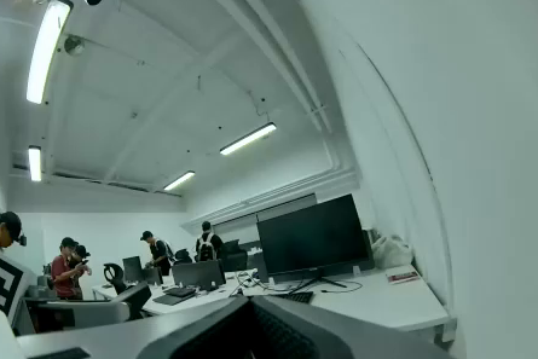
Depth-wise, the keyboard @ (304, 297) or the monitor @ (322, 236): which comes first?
The keyboard.
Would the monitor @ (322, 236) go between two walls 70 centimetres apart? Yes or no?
Yes.
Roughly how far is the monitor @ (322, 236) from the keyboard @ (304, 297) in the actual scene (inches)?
13.3 inches.
